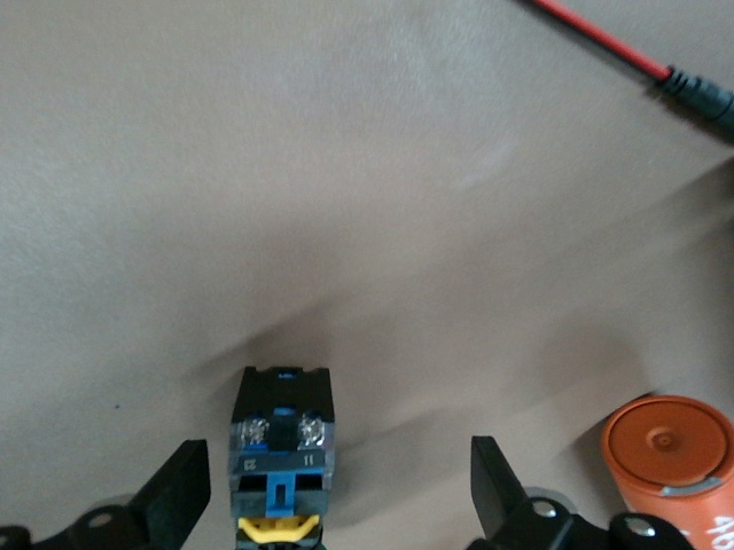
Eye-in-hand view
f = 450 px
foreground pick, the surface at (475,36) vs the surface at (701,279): surface at (475,36)
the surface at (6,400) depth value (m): 0.144
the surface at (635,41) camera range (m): 0.145
